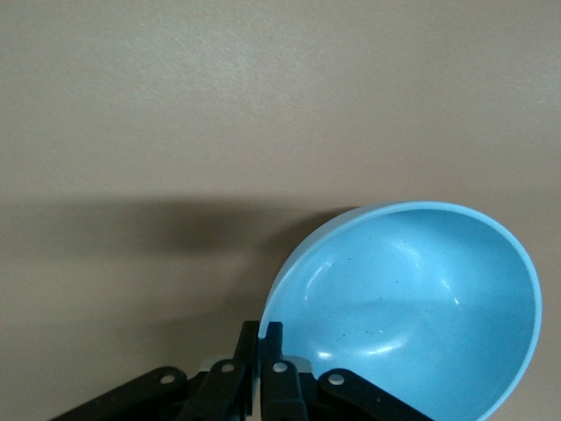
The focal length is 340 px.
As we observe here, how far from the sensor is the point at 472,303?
0.561 ft

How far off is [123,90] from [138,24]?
3.2 centimetres

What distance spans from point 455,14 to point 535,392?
27.1 centimetres

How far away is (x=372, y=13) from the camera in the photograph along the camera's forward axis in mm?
178

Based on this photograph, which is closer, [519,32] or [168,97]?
[168,97]

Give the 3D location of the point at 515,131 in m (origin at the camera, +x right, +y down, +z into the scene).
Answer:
(0.143, -0.051, 0.207)

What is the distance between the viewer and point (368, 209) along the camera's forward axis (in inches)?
6.35

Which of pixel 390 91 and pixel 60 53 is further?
pixel 390 91

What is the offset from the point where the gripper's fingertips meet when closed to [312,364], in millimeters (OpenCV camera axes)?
(26, 16, 13)

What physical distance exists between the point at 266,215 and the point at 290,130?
1.89 inches

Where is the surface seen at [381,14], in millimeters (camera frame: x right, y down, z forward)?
(52, -106, 179)

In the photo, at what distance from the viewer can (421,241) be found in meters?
0.18

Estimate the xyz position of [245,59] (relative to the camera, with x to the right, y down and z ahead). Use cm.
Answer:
(-1.9, -7.8, 17.1)

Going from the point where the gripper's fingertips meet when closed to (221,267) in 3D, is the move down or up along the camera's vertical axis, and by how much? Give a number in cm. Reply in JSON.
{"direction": "up", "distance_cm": 3.3}

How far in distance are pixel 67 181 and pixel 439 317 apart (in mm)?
204

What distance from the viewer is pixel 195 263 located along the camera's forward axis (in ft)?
0.61

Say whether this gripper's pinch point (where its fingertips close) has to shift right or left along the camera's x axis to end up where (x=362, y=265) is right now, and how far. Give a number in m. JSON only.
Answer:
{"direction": "right", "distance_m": 0.053}

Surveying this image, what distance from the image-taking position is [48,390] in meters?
0.19

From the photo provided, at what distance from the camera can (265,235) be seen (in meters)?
0.19

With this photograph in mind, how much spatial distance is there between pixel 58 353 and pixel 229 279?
0.330 feet

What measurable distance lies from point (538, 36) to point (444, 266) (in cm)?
14.7

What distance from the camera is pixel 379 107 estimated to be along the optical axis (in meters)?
0.19

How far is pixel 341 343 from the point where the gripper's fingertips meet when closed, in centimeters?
4.8

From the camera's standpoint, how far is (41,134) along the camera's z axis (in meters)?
0.16
